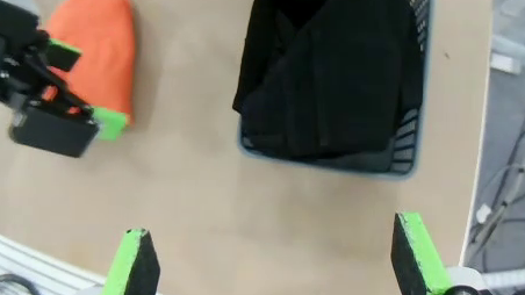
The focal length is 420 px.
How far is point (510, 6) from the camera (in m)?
1.062
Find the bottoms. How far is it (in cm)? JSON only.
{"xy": [328, 56], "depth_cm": 44.7}
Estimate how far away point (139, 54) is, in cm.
66.3
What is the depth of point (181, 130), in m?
0.641
